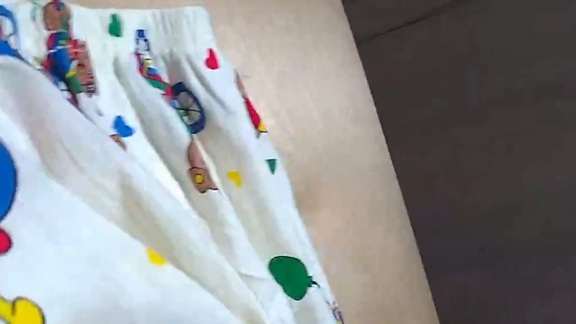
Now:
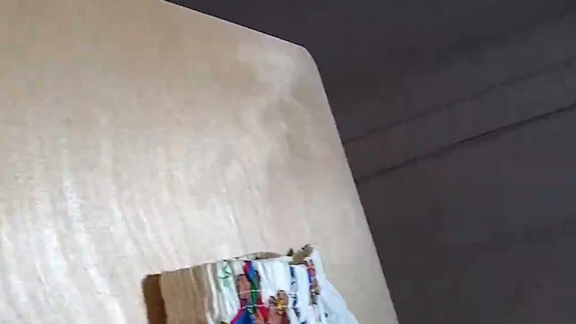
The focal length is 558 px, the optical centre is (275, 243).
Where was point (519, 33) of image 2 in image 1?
out of view
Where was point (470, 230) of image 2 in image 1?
[472, 87]
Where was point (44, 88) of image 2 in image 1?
out of view
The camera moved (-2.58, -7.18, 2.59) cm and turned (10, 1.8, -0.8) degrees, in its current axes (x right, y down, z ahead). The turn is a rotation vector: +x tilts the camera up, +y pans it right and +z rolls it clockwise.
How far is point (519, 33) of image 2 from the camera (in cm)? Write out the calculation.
Match in image 1: out of view, so can't triangulate
Estimated depth ≈ 87.1 cm
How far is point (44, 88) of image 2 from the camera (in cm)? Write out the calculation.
Match in image 1: out of view, so can't triangulate
Estimated depth ≈ 20.7 cm
